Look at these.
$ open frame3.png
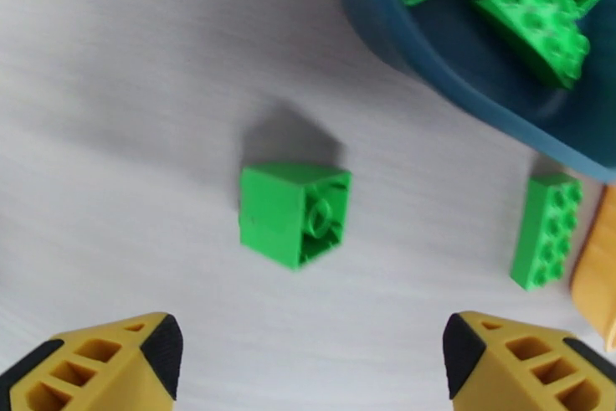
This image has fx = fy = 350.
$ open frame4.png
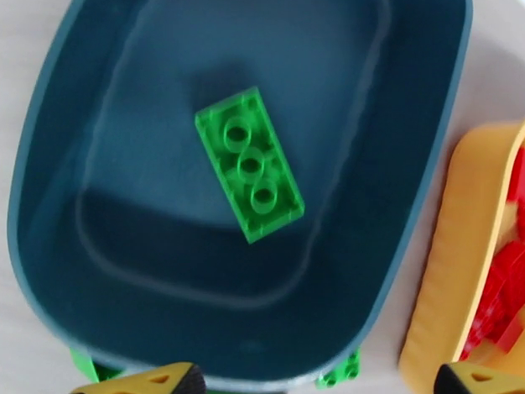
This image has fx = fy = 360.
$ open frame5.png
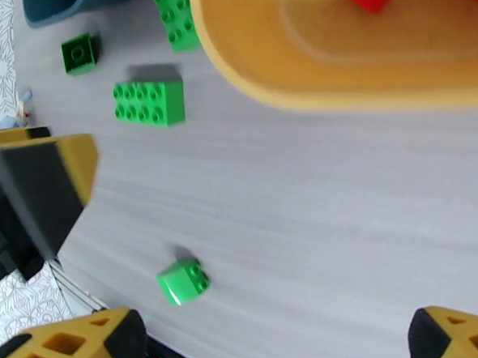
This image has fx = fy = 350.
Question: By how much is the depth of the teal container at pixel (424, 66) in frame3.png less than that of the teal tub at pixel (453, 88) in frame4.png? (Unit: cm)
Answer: 7.2

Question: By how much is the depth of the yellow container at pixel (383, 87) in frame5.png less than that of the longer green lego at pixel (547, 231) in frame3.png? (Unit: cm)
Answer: 2.9

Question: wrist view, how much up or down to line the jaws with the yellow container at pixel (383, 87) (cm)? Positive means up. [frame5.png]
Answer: 5.4

